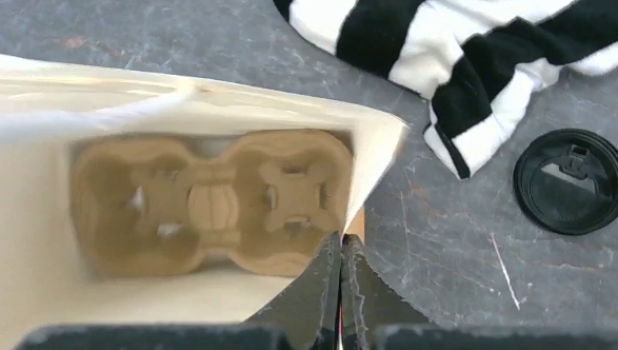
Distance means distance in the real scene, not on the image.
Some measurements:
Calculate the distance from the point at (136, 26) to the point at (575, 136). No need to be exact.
43 cm.
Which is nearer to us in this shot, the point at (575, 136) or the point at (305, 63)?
The point at (575, 136).
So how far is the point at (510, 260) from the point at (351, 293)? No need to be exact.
35 cm.
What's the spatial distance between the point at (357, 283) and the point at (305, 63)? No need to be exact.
38 cm.
